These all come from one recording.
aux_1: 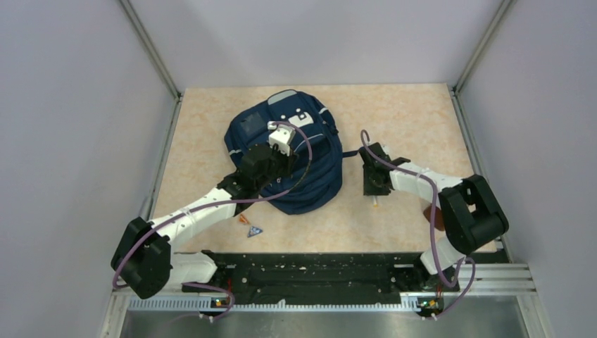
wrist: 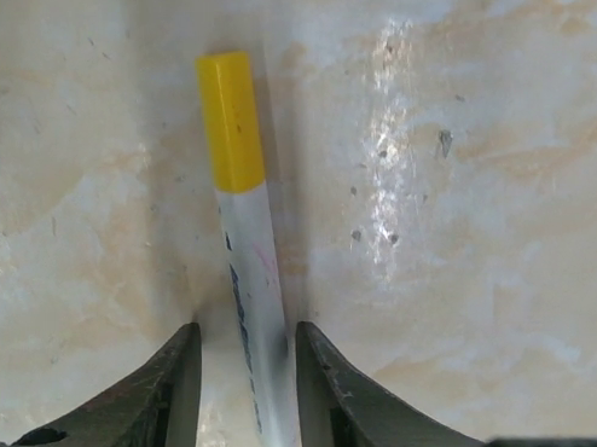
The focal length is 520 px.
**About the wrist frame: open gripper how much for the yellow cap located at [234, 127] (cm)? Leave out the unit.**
1.2

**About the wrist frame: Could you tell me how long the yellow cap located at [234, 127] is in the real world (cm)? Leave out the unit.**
3.1

